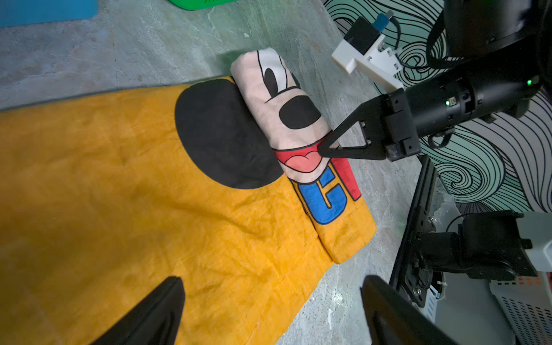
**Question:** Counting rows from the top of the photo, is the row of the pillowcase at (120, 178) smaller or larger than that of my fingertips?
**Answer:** smaller

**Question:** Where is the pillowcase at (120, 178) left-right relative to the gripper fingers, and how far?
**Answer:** left by 13.6 centimeters

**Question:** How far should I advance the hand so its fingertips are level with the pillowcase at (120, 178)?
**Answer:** about 8.8 centimeters

